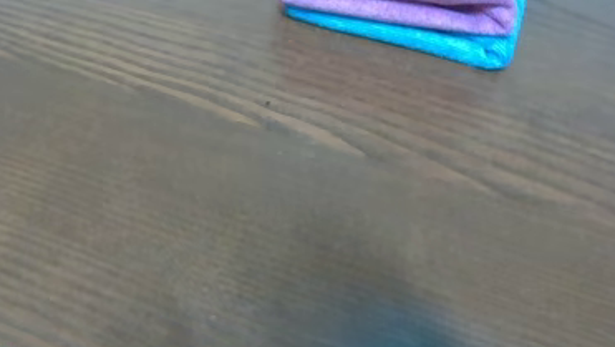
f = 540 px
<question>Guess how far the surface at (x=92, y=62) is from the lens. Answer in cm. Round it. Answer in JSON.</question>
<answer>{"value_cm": 33}</answer>
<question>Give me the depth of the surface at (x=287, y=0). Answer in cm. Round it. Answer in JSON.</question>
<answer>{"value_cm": 36}</answer>
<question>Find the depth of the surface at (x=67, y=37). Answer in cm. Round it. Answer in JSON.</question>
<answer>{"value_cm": 34}</answer>
